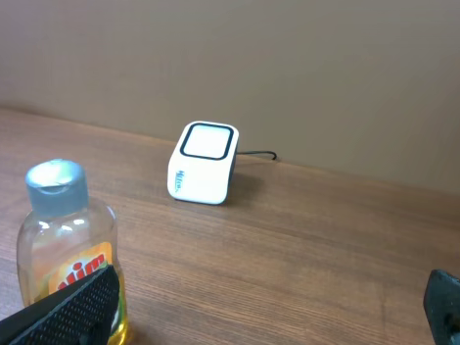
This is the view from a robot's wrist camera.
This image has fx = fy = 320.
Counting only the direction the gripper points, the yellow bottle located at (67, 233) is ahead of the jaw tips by 89 millimeters.
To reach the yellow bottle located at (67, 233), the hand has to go left.
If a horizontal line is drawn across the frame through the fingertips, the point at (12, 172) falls above it.
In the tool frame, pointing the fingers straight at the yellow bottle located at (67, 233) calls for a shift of 128 millimeters to the left and 48 millimeters down.
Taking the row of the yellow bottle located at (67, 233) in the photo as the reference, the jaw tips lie below it.
